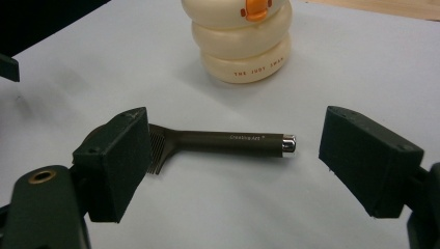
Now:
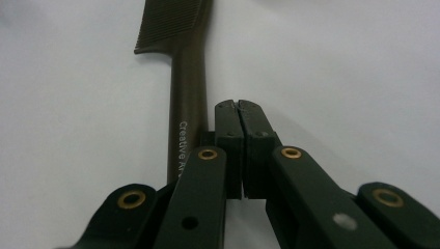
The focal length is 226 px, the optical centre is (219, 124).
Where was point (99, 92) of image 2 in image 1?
hidden
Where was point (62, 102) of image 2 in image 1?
hidden
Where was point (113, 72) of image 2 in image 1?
hidden
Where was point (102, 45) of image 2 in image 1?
hidden
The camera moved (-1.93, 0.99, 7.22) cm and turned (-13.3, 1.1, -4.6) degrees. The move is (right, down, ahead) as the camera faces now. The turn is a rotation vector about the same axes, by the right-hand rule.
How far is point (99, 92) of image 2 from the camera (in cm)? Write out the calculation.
In image 1: hidden, so can't triangulate
Depth ≈ 14.1 cm
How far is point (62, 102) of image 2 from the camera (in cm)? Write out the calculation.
In image 1: hidden, so can't triangulate
Depth ≈ 14.2 cm
